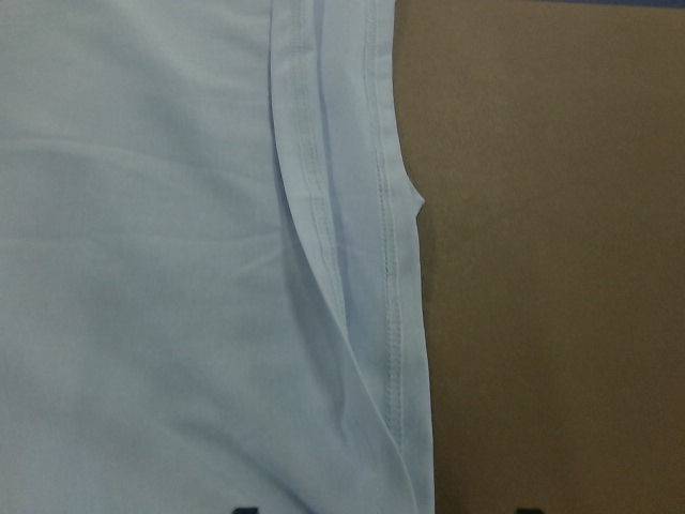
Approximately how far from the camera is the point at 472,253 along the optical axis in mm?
245

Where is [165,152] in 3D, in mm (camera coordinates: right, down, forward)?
(-95, -55, 264)

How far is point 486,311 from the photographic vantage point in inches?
9.16

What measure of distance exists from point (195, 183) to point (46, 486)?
14.8 cm

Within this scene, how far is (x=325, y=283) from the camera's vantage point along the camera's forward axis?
235 millimetres

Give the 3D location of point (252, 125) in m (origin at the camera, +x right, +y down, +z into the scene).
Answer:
(-0.051, -0.071, 0.273)

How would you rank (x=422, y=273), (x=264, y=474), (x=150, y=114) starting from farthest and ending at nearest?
(x=150, y=114) > (x=422, y=273) > (x=264, y=474)

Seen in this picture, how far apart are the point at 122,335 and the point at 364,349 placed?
4.27 inches

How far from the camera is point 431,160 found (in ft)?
0.881

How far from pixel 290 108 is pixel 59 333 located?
163 millimetres

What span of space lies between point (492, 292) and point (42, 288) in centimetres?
21.2

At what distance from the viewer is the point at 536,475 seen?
203mm

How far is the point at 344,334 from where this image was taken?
225mm

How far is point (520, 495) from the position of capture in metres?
0.200

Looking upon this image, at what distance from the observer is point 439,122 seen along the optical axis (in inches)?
10.99

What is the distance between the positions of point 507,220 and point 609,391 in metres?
0.092

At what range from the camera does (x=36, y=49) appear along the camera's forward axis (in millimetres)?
292

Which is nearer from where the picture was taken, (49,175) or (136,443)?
(136,443)

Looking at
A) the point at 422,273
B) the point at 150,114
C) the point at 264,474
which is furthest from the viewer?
the point at 150,114

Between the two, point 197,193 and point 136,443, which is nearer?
point 136,443

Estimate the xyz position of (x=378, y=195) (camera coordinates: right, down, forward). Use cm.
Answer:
(1.8, -3.1, 25.5)

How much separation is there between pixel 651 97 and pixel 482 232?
14.4 cm

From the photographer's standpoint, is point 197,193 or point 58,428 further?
point 197,193
